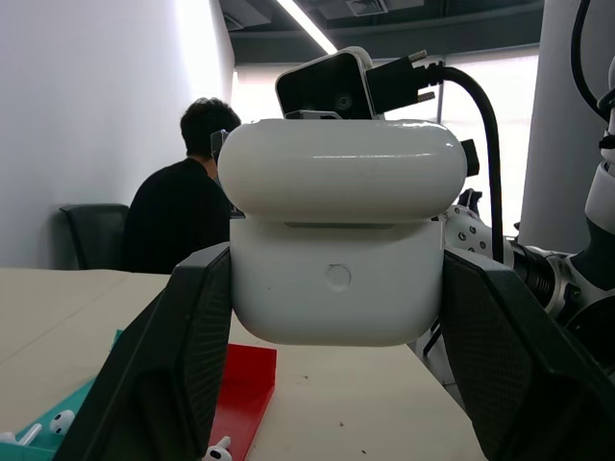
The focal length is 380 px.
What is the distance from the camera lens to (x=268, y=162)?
0.08 metres

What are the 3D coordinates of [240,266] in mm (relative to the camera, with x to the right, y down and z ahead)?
(-16, 8, 90)

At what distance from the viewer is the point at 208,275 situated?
7.7cm

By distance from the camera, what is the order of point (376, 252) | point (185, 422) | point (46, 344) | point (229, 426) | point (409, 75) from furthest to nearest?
1. point (46, 344)
2. point (229, 426)
3. point (409, 75)
4. point (376, 252)
5. point (185, 422)

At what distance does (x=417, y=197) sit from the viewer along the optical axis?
77 millimetres

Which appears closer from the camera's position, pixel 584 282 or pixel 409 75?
pixel 409 75

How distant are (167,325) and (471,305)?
0.06m

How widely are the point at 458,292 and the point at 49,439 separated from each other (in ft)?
0.86

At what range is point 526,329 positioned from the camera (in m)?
0.06

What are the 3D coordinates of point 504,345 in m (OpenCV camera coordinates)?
(0.034, 0.019, 0.064)

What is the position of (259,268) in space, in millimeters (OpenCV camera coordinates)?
(-11, 8, 88)

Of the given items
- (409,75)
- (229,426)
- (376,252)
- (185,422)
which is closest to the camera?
(185,422)

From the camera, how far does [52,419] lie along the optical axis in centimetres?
26.4

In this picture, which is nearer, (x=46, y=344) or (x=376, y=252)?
(x=376, y=252)

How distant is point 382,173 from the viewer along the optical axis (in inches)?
2.98

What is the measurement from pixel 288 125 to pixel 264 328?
4.7cm

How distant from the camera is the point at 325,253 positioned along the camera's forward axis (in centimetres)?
8.7

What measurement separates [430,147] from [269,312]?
0.05 m

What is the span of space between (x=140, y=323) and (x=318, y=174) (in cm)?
4.3

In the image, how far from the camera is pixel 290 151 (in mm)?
77

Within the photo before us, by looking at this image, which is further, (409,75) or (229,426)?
(229,426)

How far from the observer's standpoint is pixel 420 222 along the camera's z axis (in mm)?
85

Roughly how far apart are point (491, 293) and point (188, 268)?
6.0 cm
